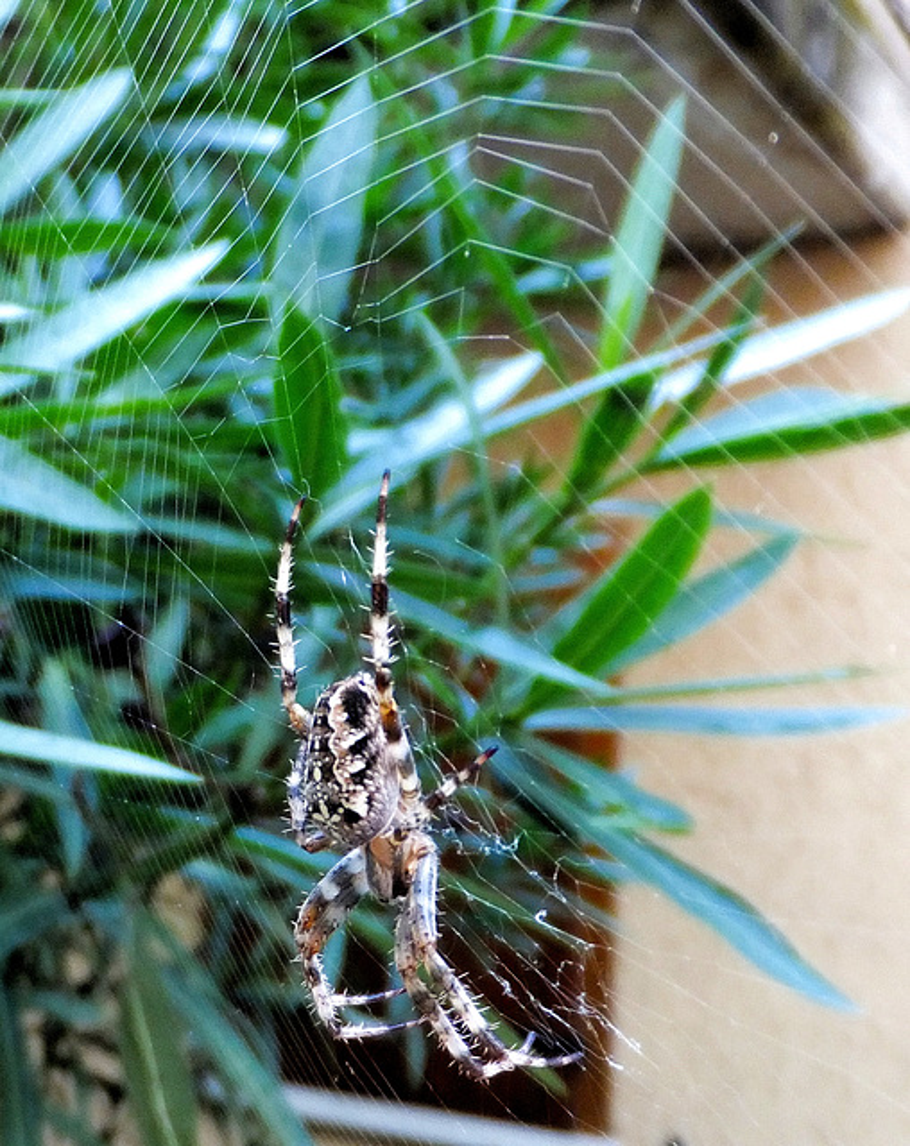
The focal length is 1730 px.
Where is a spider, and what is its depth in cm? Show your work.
Position in the image: (378, 837)
Opposite edges: (298, 504), (470, 1073)
Apparent size = √((470 − 298)² + (1073 − 504)²) = 594 px
Actual size ≈ 3.9 cm
Depth = focal length × actual size / apparent size = 1730 × 3.9 / 594 = 11.4 cm
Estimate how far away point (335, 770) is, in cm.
10.8
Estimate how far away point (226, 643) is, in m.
0.126
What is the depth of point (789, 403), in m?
0.107
